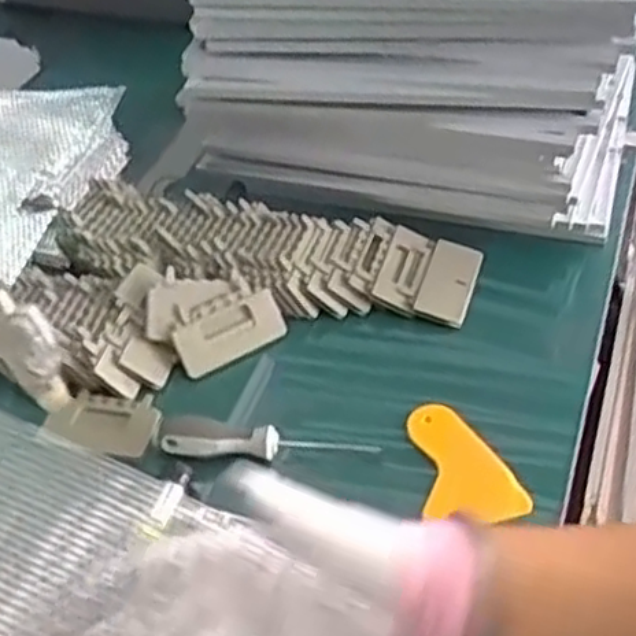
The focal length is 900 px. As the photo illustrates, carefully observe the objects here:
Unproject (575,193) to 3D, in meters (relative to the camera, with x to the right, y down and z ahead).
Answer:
(0.206, -0.099, 0.706)

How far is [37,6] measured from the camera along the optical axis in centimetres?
118.0

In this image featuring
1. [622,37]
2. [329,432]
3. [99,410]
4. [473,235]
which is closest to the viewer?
[622,37]

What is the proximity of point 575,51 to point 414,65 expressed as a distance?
0.119m

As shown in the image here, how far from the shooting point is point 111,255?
762mm

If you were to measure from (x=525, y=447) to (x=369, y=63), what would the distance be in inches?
19.31

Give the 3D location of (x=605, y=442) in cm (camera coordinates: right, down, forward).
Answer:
(33.5, 14.4, 105.5)

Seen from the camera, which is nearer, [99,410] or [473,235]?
[99,410]

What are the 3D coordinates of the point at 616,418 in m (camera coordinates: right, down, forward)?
(0.345, 0.116, 1.042)

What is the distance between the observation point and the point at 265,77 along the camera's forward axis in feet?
2.342

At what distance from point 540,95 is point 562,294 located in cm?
20.1

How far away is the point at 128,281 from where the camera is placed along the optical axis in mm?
722

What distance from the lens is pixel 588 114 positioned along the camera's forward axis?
25.77 inches

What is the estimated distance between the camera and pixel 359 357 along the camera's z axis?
0.948 metres

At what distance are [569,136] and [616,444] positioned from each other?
0.507 metres

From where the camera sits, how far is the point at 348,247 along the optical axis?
0.754 metres

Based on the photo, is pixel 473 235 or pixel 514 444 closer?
pixel 473 235

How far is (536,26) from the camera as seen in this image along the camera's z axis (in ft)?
2.031

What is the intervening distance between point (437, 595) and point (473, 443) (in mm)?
199

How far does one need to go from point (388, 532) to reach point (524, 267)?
0.393 m

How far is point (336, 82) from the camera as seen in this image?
69.3 centimetres

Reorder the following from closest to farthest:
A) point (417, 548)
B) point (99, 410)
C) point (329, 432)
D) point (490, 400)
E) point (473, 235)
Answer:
1. point (417, 548)
2. point (99, 410)
3. point (473, 235)
4. point (490, 400)
5. point (329, 432)

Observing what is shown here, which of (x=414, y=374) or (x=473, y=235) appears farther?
(x=414, y=374)
